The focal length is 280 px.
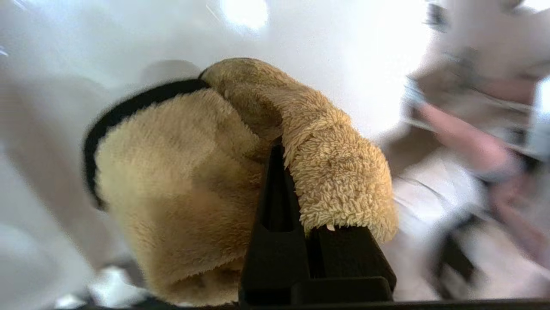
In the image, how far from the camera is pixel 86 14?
188mm

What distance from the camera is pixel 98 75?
0.672ft

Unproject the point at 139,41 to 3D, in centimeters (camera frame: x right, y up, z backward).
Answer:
(-10.4, 8.7, -20.9)

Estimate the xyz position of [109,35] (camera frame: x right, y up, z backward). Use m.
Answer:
(-0.121, 0.087, -0.199)

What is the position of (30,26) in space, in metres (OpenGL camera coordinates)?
(-0.159, 0.084, -0.178)

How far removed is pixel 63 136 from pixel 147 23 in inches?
4.22

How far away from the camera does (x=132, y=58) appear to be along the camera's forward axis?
0.692ft

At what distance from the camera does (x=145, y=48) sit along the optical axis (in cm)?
21.2

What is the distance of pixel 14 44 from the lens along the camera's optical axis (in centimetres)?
17.8

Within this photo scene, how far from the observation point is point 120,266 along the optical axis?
0.266 meters

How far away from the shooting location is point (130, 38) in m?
0.205

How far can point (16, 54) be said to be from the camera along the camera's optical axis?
181 millimetres

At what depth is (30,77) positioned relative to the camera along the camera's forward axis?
0.617ft

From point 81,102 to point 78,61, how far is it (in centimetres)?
3.0
